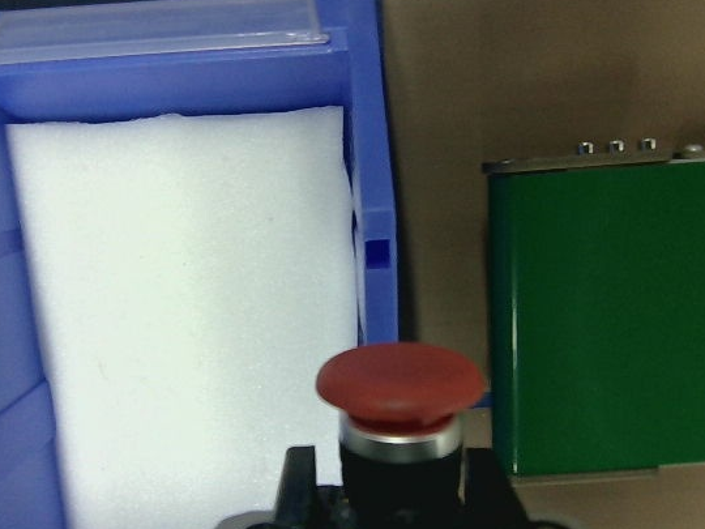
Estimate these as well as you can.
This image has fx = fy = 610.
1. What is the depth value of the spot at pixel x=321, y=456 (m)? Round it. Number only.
0.33
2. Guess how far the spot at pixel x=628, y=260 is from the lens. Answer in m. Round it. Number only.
0.28
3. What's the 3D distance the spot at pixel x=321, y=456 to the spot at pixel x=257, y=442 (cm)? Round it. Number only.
4
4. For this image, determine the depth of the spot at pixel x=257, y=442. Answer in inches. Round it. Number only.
13
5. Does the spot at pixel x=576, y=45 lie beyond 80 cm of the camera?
no
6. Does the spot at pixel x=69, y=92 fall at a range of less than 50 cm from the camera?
yes
